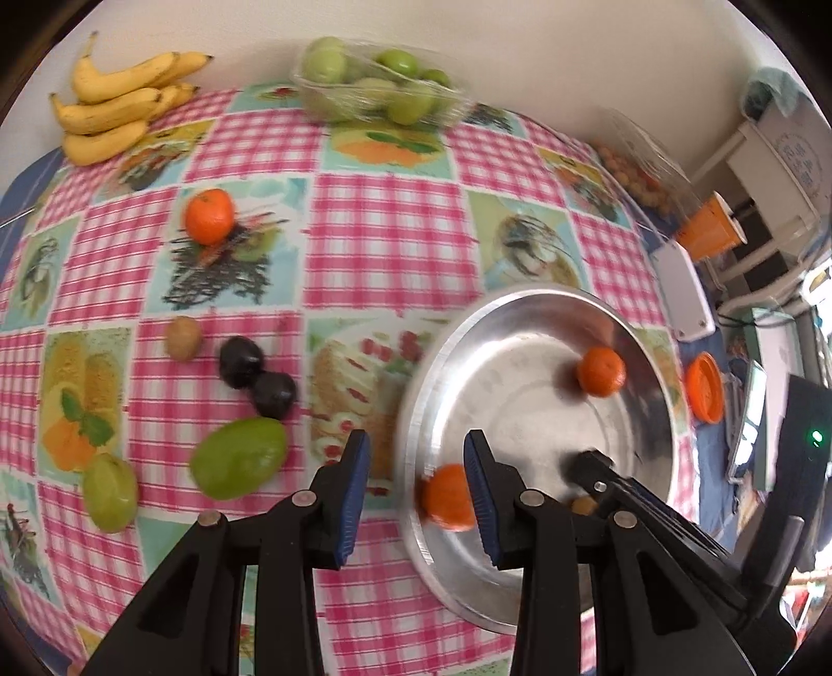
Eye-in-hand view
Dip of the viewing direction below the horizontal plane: 66°
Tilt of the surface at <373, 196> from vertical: 90°
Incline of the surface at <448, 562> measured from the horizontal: 59°
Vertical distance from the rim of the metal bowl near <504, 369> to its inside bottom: 0.033 m
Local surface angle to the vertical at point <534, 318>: 37°
